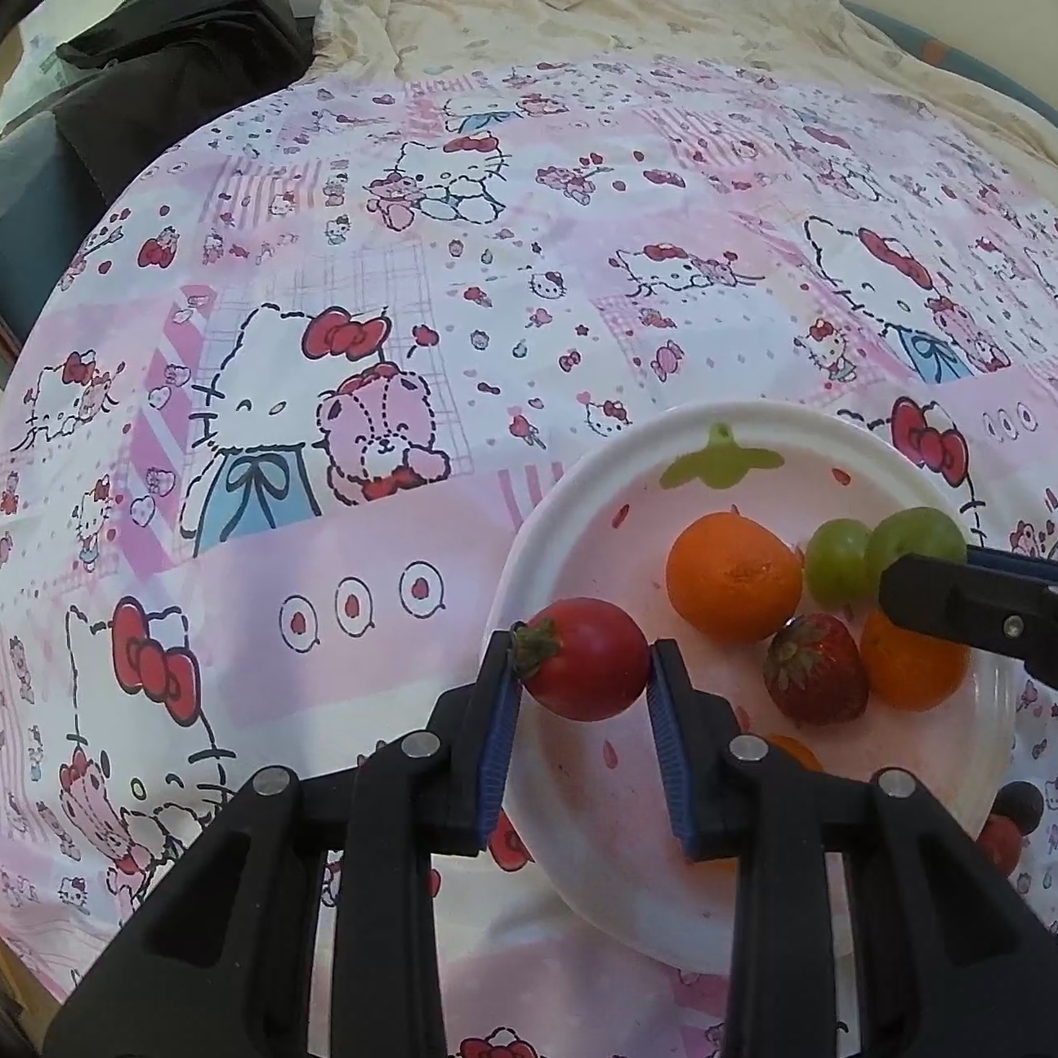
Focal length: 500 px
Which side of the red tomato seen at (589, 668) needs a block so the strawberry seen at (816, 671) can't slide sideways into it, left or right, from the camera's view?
right
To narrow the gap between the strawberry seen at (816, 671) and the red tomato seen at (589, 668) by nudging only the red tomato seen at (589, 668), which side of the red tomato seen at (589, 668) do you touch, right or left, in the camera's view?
left
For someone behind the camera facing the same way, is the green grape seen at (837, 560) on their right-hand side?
yes
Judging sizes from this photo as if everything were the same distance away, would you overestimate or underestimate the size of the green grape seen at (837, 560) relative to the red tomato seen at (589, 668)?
underestimate
